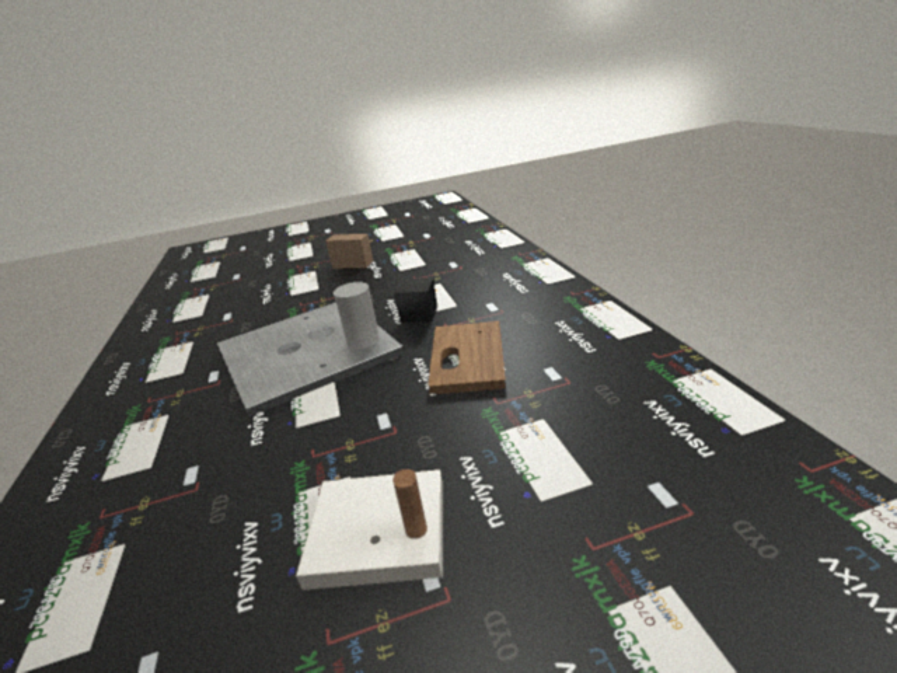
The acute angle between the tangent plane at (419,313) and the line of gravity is 0 degrees.
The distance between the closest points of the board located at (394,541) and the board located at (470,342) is 12 cm.
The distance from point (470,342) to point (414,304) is 10 cm.
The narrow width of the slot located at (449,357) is 2 cm.
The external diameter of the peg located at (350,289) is 4 cm.
